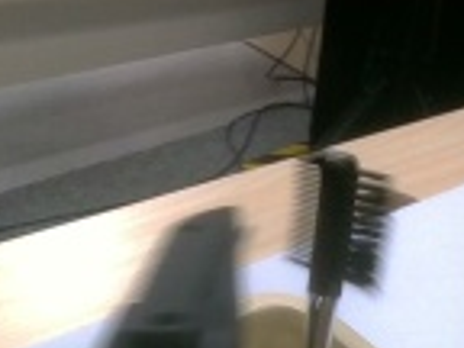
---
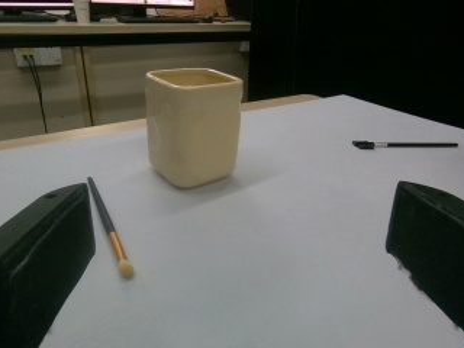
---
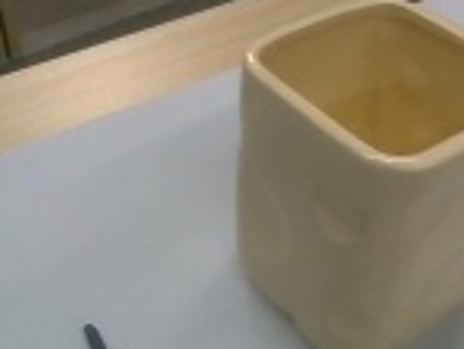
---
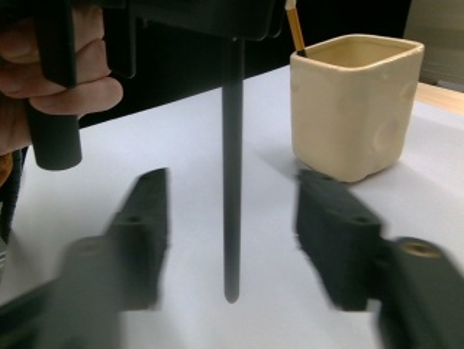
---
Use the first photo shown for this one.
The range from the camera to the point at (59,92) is 1.76 metres.
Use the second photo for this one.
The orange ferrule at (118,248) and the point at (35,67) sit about 1.31 metres from each other.
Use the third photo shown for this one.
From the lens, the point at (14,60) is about 1.56 metres away.
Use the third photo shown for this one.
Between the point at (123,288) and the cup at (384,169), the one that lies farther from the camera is the point at (123,288).
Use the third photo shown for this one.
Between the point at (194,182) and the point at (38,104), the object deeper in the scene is the point at (38,104).
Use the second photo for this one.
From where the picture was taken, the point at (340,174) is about 0.39 metres away.
